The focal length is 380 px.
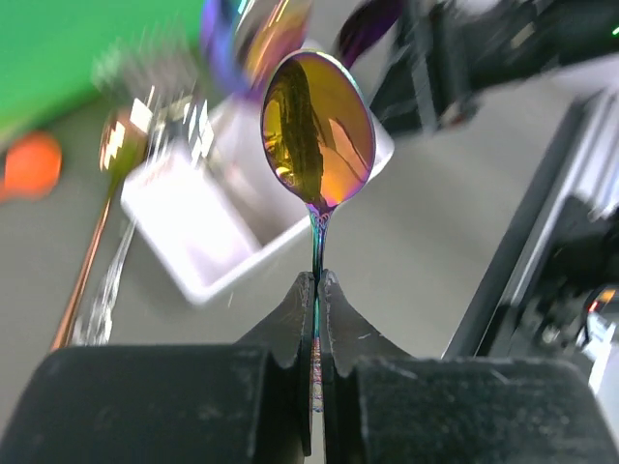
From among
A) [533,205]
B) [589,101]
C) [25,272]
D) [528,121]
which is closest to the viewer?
[25,272]

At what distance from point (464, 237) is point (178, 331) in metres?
0.304

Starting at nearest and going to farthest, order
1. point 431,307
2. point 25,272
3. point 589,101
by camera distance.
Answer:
point 25,272 → point 431,307 → point 589,101

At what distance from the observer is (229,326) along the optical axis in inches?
12.47

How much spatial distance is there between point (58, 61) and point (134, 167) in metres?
0.097

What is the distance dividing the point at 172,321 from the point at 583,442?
313mm

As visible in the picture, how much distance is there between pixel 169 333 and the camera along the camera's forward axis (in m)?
0.302

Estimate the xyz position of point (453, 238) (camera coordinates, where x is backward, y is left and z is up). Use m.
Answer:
(-0.407, -0.150, -0.006)

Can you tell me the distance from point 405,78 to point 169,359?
28.9cm

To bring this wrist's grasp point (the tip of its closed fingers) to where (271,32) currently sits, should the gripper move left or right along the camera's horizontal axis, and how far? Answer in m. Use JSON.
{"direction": "left", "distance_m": 0.023}

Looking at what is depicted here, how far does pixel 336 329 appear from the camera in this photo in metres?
0.089

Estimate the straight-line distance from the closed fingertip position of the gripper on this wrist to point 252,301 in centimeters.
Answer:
19.1

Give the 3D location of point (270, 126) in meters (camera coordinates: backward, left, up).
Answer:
(-0.115, 0.013, 0.033)

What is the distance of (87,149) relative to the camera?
1.063 ft

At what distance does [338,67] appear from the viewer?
10.3cm

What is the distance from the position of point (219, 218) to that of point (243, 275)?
67 millimetres

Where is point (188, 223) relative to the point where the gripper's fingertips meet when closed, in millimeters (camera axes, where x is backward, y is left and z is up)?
(-130, 94, 26)

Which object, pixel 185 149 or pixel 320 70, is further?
pixel 185 149

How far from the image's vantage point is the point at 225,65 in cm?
20.8

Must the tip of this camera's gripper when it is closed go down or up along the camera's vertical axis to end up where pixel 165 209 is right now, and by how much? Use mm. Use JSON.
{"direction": "up", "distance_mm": 36}

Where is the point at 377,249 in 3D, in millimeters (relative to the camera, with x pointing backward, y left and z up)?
(-377, -63, -17)

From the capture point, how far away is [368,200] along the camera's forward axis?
0.390 m

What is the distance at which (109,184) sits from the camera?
1.054 feet

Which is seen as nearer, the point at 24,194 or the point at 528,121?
the point at 24,194

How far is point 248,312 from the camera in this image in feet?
1.063

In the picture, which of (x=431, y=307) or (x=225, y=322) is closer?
(x=225, y=322)

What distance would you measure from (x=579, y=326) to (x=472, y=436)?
0.475 meters
